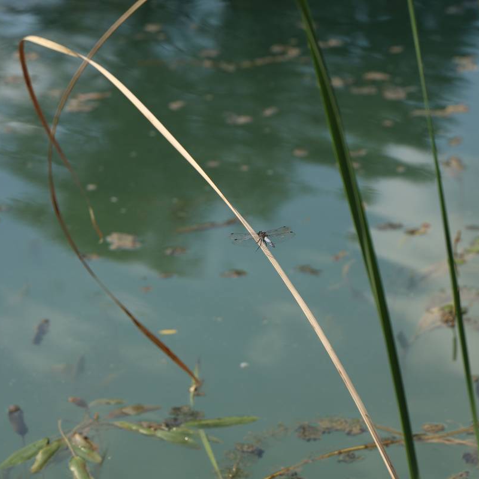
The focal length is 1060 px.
The actual length of the floating leaf at pixel (220, 421) is close to 0.10 metres.
